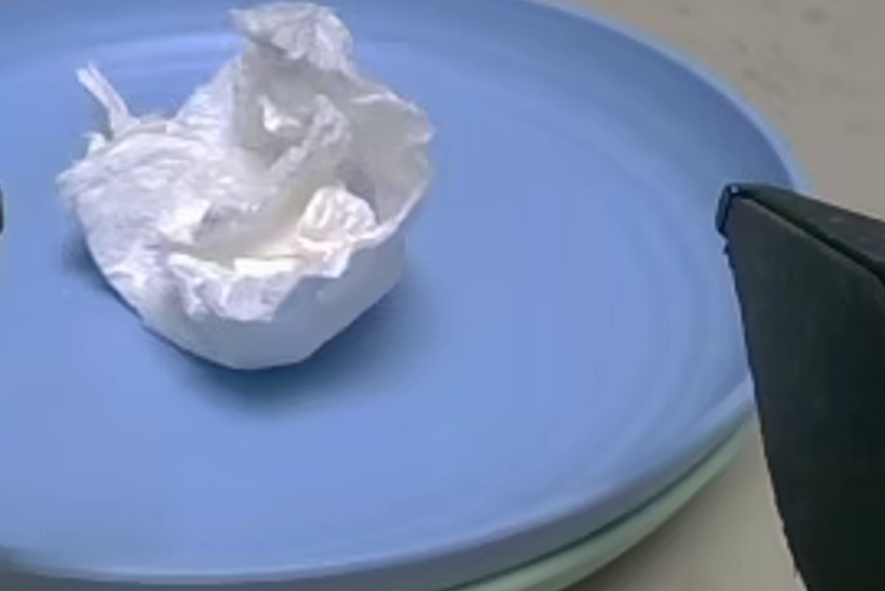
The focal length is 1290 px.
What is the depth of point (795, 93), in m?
0.325
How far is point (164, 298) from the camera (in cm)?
21.9
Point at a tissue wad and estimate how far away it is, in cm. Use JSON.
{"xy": [246, 213], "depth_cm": 20.4}
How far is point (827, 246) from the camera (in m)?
0.111
